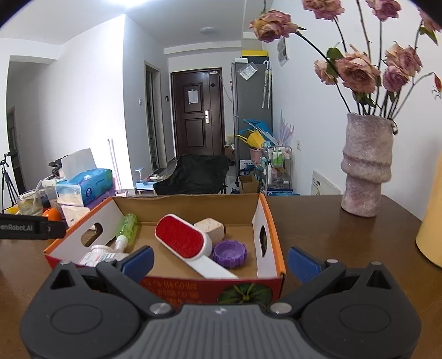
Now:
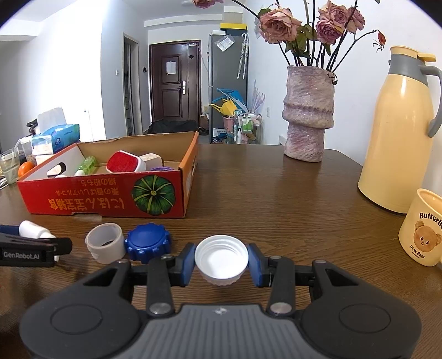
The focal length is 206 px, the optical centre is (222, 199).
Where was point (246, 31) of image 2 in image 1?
[267, 58]
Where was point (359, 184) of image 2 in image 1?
[417, 240]
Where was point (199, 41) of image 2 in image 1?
[220, 68]
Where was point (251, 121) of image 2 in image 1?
[282, 155]
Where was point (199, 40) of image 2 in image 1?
[219, 68]
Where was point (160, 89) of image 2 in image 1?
[183, 119]
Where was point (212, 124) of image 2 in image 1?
[238, 156]
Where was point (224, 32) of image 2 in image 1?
[246, 60]
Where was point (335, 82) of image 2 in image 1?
[395, 132]
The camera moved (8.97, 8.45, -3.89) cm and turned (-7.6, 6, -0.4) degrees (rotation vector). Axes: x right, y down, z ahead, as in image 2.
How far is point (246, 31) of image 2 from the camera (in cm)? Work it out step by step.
Match in image 1: (267, 58)
Lens distortion: too large to triangulate
Estimated depth: about 223.7 cm
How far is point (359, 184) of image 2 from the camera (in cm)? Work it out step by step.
Match in image 1: (417, 240)
Lens distortion: too large to triangulate
Estimated depth: about 35.5 cm
